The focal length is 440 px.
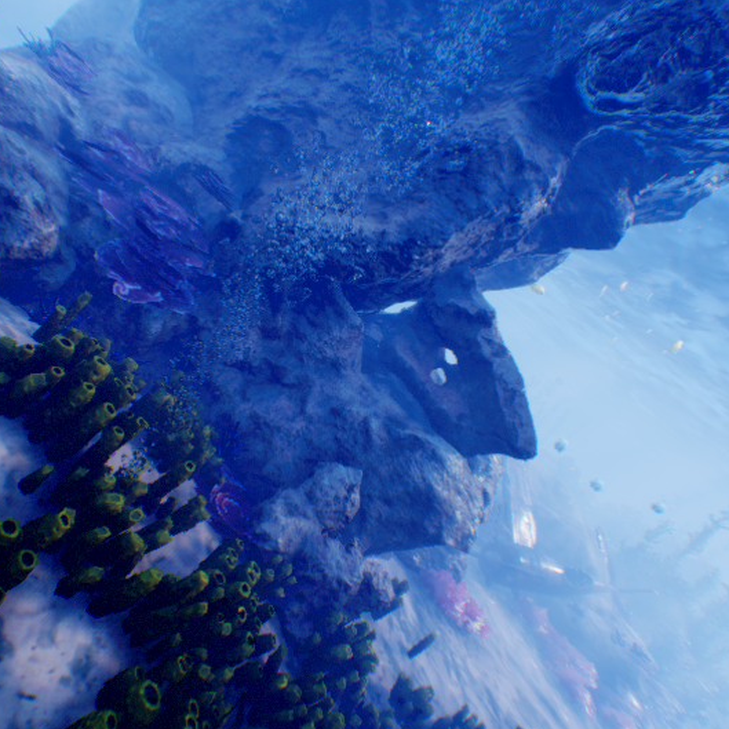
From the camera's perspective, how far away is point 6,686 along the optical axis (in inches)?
101

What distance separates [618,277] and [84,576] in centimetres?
2700

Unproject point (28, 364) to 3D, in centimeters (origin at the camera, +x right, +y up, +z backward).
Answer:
(-292, 0, -363)

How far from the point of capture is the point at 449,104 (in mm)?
7434

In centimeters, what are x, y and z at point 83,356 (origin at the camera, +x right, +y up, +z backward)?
(-272, 8, -408)

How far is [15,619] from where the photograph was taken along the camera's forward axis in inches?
110

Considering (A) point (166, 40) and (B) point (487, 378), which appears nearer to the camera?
(B) point (487, 378)

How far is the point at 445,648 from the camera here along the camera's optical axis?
8.98m

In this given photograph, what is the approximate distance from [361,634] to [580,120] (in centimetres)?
790

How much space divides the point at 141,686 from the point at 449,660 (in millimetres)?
7542

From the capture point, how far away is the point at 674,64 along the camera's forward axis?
5.14m

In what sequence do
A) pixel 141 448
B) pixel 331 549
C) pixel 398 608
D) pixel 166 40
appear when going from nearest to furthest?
pixel 141 448 → pixel 331 549 → pixel 398 608 → pixel 166 40

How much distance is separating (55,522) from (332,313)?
17.5 feet

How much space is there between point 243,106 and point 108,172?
3.14 m

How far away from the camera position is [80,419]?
360 centimetres

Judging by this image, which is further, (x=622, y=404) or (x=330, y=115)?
(x=622, y=404)

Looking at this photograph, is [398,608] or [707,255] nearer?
[398,608]

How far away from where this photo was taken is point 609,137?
292 inches

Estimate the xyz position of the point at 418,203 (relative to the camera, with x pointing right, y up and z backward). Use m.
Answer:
(0.81, 2.51, -6.76)

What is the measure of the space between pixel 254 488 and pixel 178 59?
10167mm

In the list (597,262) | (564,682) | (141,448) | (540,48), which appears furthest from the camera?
(597,262)

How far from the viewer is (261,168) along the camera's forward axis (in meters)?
8.06

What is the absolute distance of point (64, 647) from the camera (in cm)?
296
